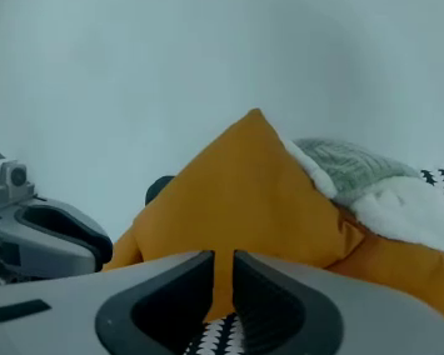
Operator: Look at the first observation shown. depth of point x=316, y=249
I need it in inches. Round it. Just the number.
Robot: 11
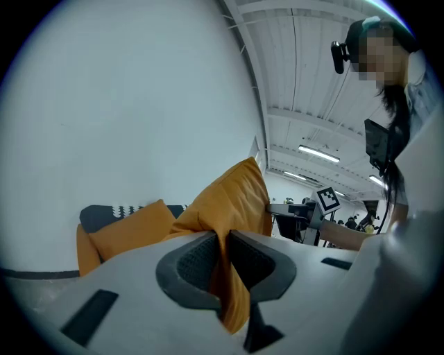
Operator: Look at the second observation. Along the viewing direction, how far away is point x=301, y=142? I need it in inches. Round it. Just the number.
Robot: 102
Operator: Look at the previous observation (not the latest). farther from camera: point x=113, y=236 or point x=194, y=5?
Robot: point x=113, y=236
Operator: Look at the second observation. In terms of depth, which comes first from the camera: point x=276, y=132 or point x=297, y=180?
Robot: point x=276, y=132
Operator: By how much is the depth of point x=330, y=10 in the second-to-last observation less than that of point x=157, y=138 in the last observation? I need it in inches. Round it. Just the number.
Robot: 12
